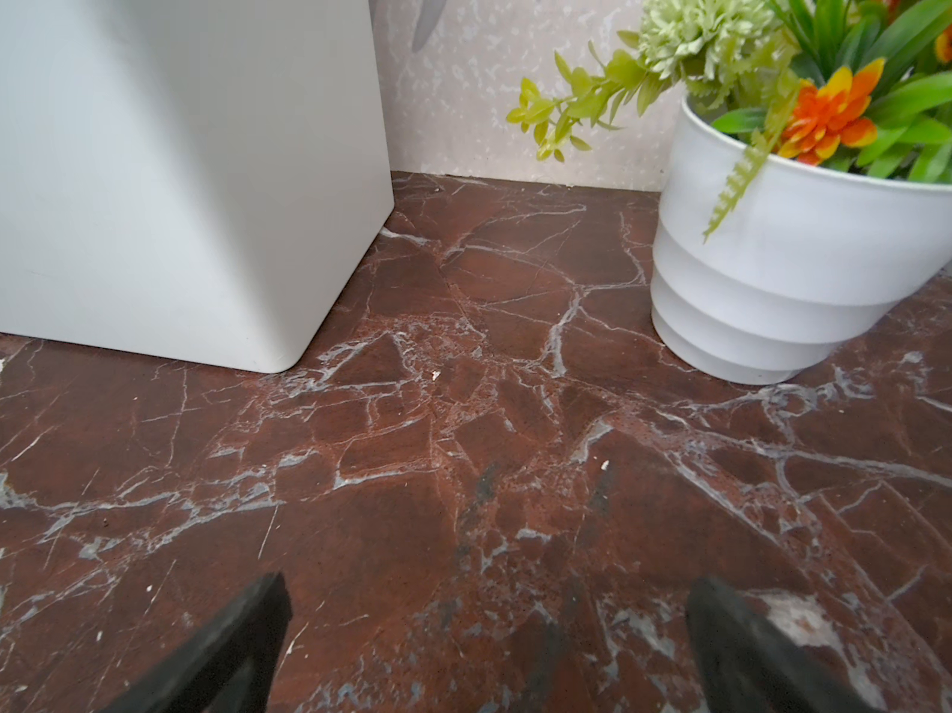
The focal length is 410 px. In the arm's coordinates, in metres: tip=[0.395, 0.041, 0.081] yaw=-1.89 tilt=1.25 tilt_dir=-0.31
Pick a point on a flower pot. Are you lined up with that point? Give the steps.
Flower pot: pixel (794, 249)
Spot straight below the gripper: (480, 664)
Gap right in the image ≈ 0.122 m
Gap up in the image ≈ 0.107 m
Image right, in the arm's axes = (cos(yaw), sin(yaw)) = (cos(-1.89), sin(-1.89)) = (-0.314, -0.949)
Image up, in the arm's axes = (-sin(yaw), cos(yaw)) = (0.949, -0.314)
Move = gap right × image right + gap up × image up = 0.122 × (-0.314, -0.949) + 0.107 × (0.949, -0.314) = (0.063, -0.149) m
Goal = tip + move = (0.395, 0.041) + (0.063, -0.149) = (0.458, -0.108) m
Length of the move = √(0.063² + (-0.149)²) = 0.162 m
Lined up (within 0.02 m)? 0.162 ≥ 0.02, so no
